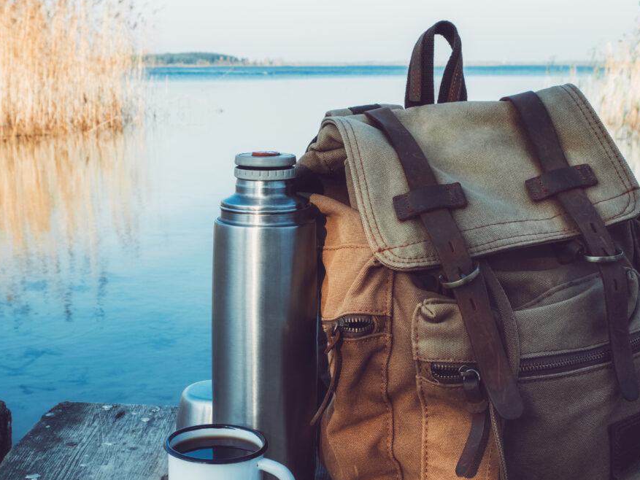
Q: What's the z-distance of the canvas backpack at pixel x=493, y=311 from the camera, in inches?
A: I'd say 41.4 in.
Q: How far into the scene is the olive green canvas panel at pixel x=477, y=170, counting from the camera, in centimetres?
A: It's about 111.9 cm away.
